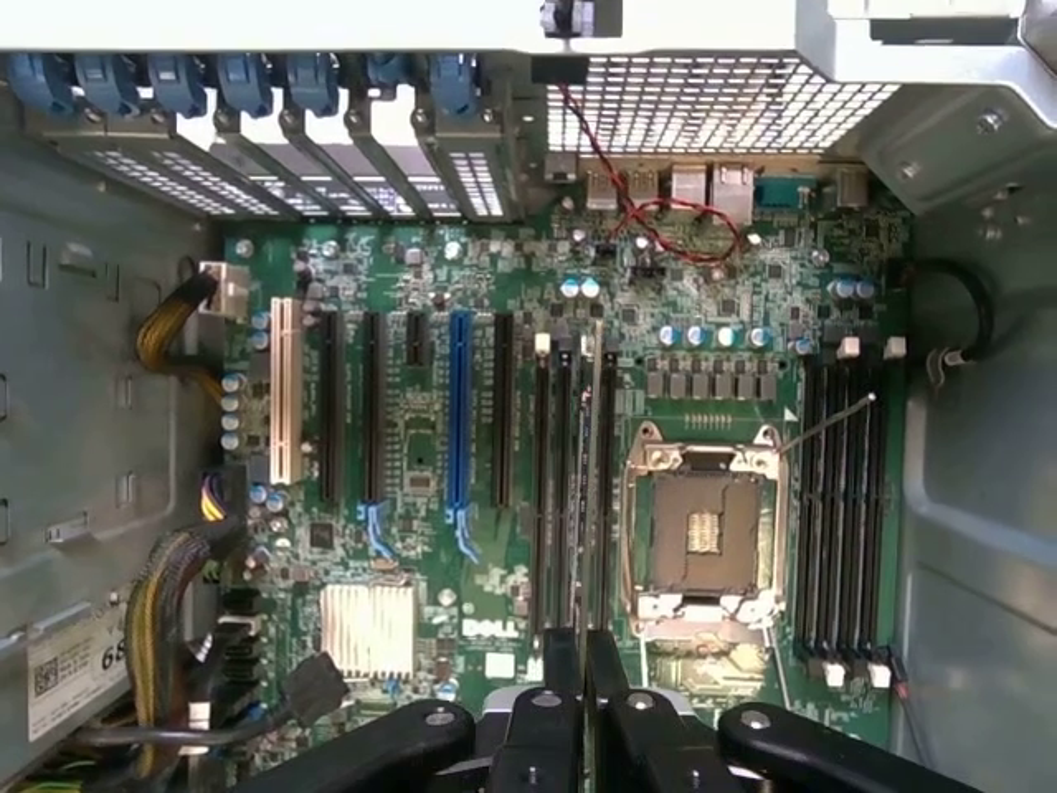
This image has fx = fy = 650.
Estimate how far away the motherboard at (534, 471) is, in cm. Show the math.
Physical size ≈ 31.0 cm
Edge pixels: (249, 482), (900, 458)
Apparent size = sqrt((900 - 249)^2 + (482 - 458)^2) = 651 px
Distance from the camera = focal length * physical size / apparent size = 650 * 31.0 / 651 = 31.0 cm
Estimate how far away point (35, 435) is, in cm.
21.0
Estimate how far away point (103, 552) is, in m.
0.24
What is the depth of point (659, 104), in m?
0.22
